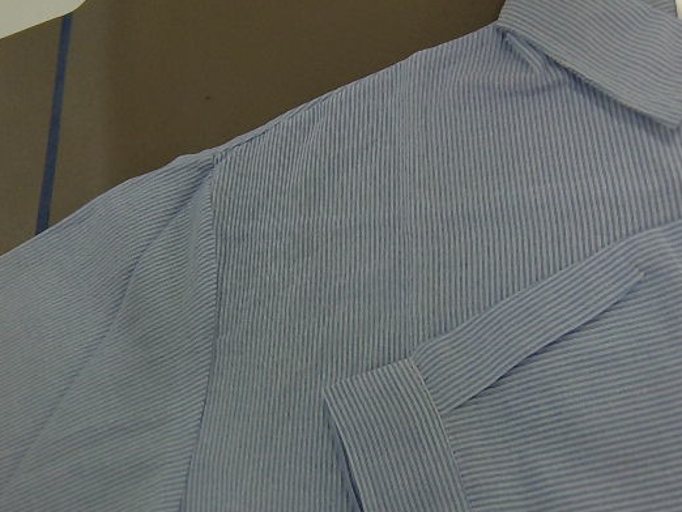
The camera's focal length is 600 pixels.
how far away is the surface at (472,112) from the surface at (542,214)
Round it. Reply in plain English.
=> The direct distance between the surface at (542,214) and the surface at (472,112) works out to 0.07m.
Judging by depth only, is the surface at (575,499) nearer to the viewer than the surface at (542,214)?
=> Yep.
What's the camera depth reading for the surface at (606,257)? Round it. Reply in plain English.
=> In this image, the depth of the surface at (606,257) is roughly 0.26m.
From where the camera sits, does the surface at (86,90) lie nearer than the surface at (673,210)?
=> Nope.
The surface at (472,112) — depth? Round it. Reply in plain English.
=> The distance from the camera to the surface at (472,112) is 0.31m.
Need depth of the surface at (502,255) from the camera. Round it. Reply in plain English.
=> Along the camera's viewing axis, the surface at (502,255) is 0.28m out.
